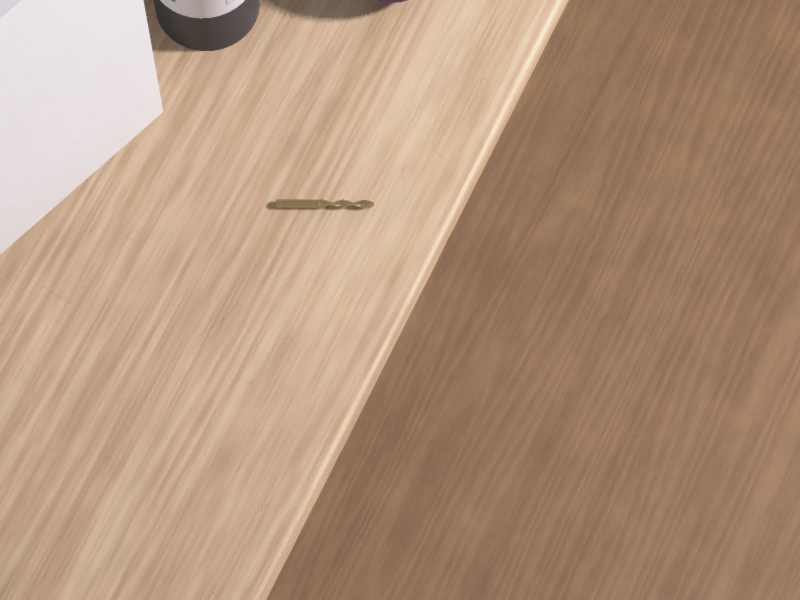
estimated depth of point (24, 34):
1.12 metres
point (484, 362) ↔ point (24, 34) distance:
1.09 metres
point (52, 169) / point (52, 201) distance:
0.03 metres
